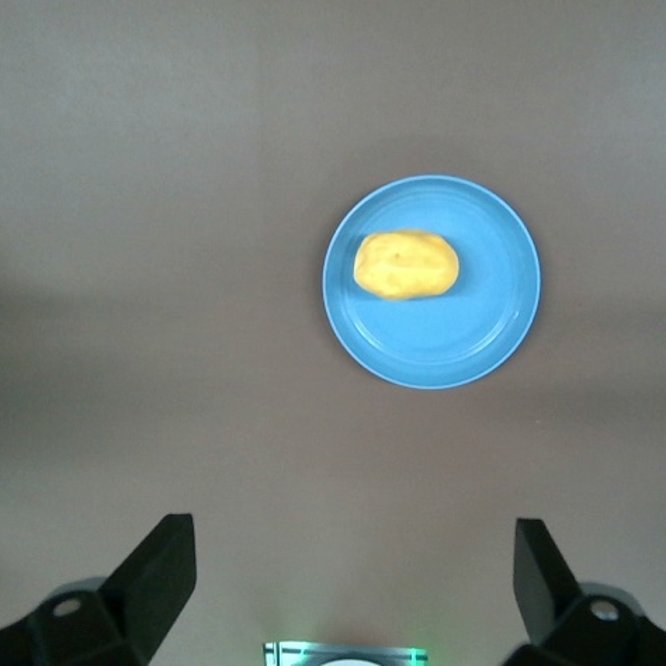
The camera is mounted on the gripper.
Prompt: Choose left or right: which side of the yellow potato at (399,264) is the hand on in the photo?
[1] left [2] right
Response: 1

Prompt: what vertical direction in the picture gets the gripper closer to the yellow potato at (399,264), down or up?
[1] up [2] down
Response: 1

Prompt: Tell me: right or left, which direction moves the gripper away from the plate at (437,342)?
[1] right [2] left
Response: 2

